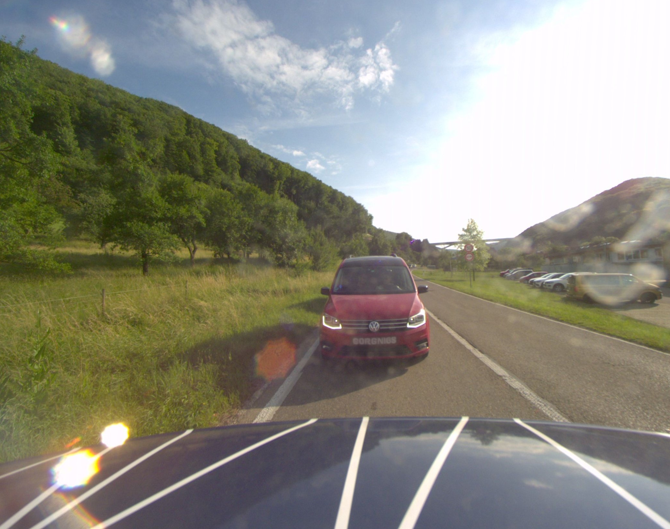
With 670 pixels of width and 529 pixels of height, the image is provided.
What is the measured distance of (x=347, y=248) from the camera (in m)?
62.1

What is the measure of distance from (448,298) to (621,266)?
47.4 metres

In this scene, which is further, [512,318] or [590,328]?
[512,318]

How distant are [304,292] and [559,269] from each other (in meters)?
70.4

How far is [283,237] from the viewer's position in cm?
2432

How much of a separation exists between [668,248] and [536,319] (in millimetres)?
35119

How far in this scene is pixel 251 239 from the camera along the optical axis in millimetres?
27415

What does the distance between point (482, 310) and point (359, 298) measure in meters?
6.60

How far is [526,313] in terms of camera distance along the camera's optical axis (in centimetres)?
916

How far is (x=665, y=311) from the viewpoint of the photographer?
45.6 feet

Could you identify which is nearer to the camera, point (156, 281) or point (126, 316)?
point (126, 316)

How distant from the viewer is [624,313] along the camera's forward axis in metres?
14.4

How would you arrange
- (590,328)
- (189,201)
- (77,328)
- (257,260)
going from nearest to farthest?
(590,328) < (77,328) < (189,201) < (257,260)

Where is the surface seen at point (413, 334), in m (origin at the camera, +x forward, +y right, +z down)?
(4.08, 1.14, 1.00)

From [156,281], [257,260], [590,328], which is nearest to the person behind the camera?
[590,328]

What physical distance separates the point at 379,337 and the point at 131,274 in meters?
21.5

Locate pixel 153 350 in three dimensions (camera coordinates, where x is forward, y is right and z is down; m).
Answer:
(5.52, -3.13, 1.51)

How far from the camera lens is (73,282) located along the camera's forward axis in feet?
51.0

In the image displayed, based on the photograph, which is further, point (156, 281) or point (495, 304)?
point (156, 281)

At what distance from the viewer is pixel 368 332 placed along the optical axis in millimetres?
4103

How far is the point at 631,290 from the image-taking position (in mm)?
16465

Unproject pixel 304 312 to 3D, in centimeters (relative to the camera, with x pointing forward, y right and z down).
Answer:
(996, -95, 162)

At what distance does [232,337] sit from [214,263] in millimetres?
21235
